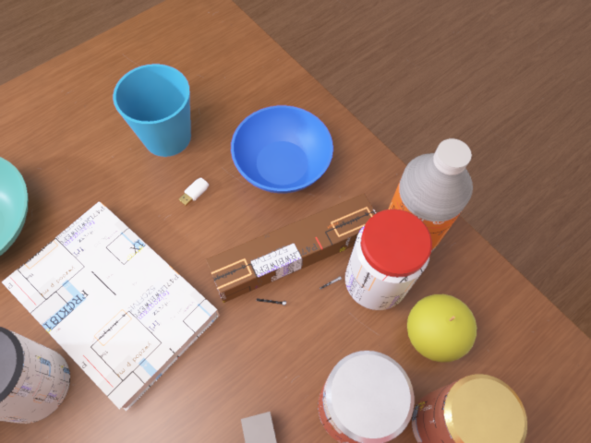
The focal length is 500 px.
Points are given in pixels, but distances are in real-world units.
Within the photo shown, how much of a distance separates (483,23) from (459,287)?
5.125ft

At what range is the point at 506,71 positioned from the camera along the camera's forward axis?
5.636 feet

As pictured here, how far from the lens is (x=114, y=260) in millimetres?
548

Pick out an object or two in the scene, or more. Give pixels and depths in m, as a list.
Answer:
- box (289,248): 0.544 m
- jar (388,258): 0.452 m

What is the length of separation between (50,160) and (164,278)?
0.778 ft

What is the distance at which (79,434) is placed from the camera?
494 millimetres

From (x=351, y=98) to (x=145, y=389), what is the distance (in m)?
1.327

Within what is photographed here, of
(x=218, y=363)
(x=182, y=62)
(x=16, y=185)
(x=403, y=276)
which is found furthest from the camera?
(x=182, y=62)

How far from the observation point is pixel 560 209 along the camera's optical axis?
149.0 cm

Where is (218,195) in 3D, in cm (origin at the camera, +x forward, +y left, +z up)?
(61.4, 9.5, 3.3)

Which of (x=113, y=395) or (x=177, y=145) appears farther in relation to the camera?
(x=177, y=145)

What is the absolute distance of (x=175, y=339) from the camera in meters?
0.512

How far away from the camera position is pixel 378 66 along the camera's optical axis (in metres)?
1.715

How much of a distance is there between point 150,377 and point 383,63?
148.0cm

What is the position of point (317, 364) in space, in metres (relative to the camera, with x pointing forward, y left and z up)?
(0.528, -0.023, -0.152)

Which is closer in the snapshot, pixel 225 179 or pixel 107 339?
pixel 107 339

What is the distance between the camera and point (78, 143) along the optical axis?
2.106 ft

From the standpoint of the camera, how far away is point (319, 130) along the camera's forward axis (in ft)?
2.034
